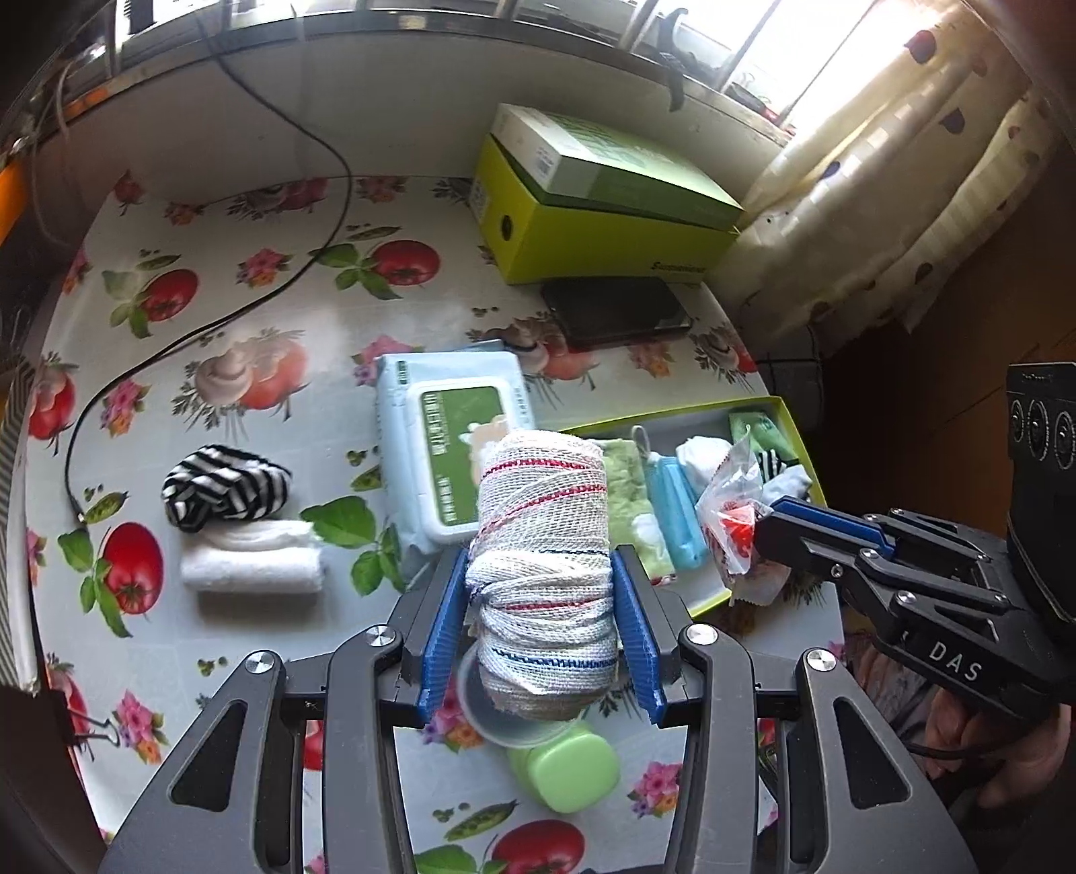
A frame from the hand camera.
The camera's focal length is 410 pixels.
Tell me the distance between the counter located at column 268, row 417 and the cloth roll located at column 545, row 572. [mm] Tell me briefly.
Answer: 257mm or so.
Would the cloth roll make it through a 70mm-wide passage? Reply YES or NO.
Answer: YES
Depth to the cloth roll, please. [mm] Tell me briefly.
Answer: 97mm from the camera.
